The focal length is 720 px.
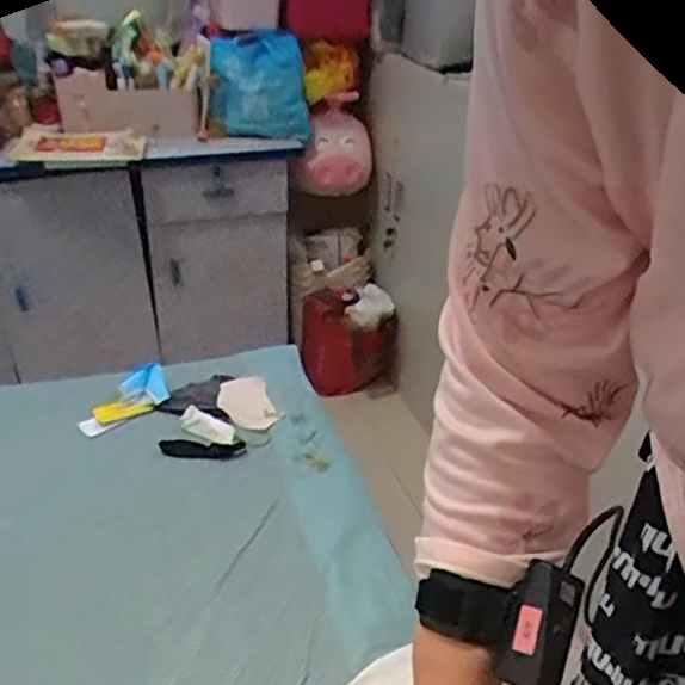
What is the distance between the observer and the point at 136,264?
2.021m

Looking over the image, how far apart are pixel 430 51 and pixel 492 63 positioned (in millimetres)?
1530

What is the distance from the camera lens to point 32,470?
142.4 cm

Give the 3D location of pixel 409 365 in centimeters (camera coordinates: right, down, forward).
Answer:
(19.2, 6.6, 205.0)

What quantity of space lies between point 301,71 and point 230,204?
408 mm

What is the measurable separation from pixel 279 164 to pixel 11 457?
0.941 meters

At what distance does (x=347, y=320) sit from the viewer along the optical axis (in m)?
2.045

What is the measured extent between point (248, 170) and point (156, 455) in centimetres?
89.7

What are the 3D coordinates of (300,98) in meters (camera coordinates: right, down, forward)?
(-0.110, -0.631, 1.859)

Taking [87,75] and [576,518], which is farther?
[87,75]

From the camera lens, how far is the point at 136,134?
1826 mm

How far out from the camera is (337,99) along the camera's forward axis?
6.306 ft

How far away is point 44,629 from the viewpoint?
85.1cm

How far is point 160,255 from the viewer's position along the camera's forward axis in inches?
75.43

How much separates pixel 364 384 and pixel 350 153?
63.6cm

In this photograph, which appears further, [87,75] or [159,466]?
[87,75]

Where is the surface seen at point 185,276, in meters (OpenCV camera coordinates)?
(-0.414, -0.175, 1.894)

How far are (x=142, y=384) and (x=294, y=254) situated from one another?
2.849ft

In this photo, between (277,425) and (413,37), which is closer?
(277,425)

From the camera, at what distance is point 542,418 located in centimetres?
42.2

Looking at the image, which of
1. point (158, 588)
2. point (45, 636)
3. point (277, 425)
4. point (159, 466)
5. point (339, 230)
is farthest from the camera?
point (339, 230)

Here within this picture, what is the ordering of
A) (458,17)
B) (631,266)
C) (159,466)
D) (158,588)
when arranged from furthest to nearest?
1. (458,17)
2. (159,466)
3. (158,588)
4. (631,266)

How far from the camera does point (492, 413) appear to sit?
0.415m
